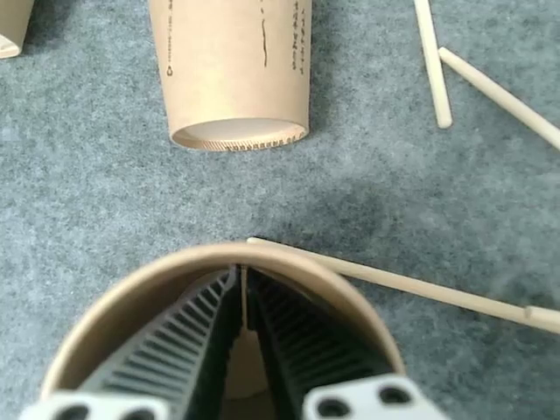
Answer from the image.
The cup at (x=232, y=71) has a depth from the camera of 12.5 centimeters.
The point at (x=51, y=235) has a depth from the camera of 18.3 centimeters.
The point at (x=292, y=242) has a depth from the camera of 16.8 centimeters.
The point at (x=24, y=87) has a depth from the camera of 19.5 centimeters.
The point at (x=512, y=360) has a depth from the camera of 15.0 centimeters.
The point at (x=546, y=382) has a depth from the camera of 14.8 centimeters.
